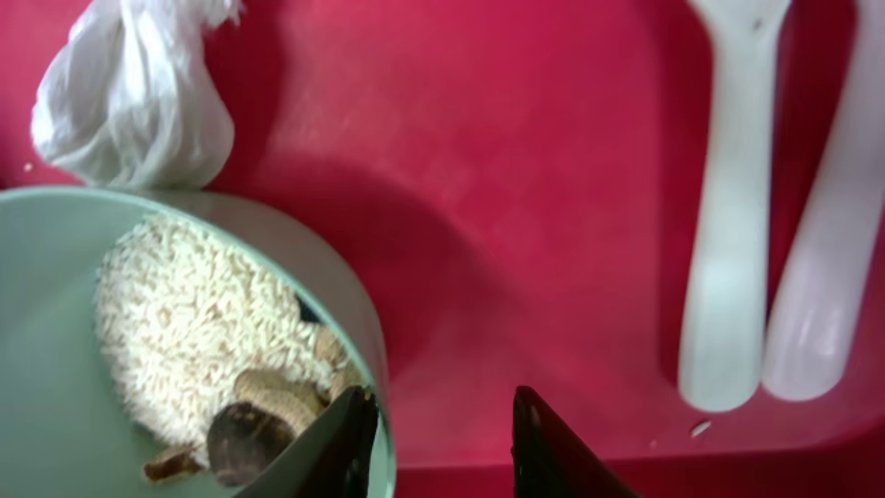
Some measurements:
Q: How far away along the pointing direction is the pale mint bowl located at column 57, row 345 from the gripper fingertips? Answer in centimeters.
A: 3.6 cm.
Q: What is the remaining forward travel for the fingers to reach the crumpled white paper scrap located at column 132, row 96? Answer in centimeters.
A: 2.9 cm.
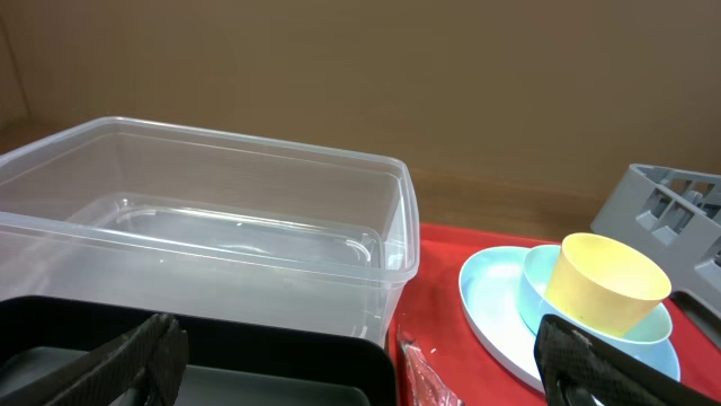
Q: How far away along the pointing direction is the pale blue bowl located at column 540, row 296 from the gripper fingertips? Answer in centimeters.
A: 16.6 cm.
